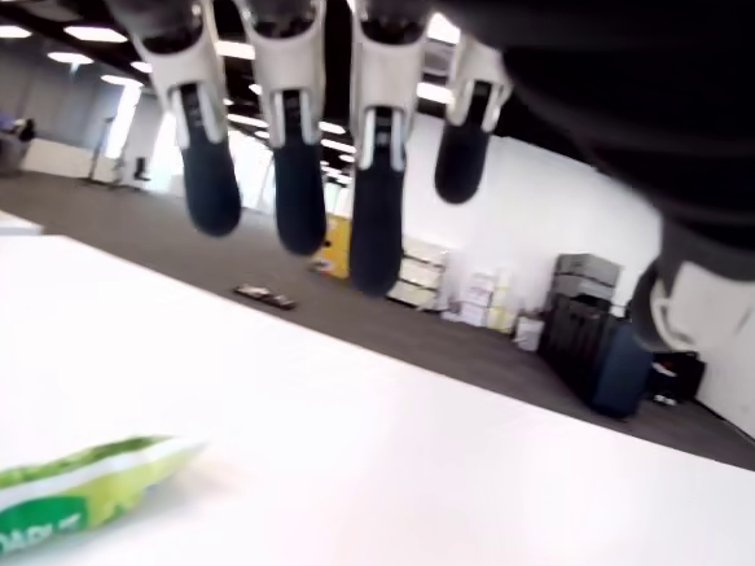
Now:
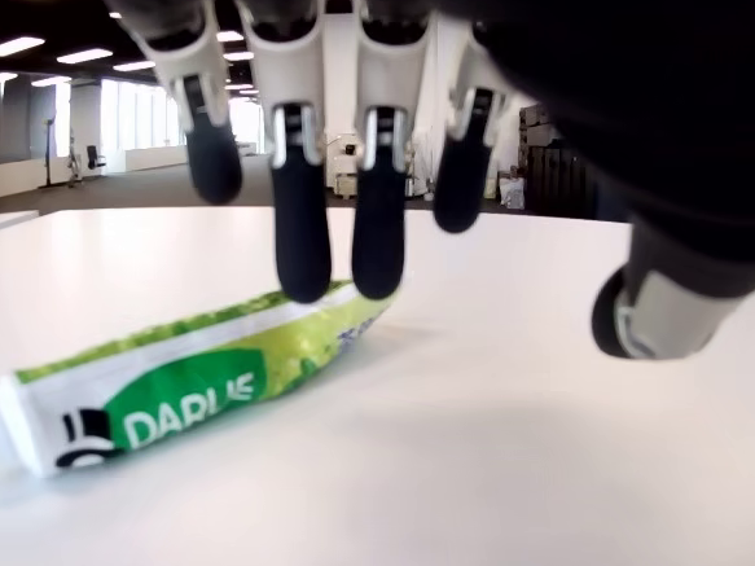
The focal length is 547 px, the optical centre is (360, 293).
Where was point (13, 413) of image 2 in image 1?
out of view
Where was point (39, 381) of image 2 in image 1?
out of view
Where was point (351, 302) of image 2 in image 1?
[174, 461]
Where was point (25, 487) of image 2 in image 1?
out of view
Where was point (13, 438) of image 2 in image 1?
out of view
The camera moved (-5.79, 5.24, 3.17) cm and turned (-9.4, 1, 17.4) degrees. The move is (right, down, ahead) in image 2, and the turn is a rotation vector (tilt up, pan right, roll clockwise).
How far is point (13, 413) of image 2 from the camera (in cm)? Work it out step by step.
In image 1: out of view, so can't triangulate
Estimated depth ≈ 9.4 cm
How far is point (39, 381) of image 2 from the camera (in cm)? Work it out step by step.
In image 1: out of view, so can't triangulate
Estimated depth ≈ 9.9 cm
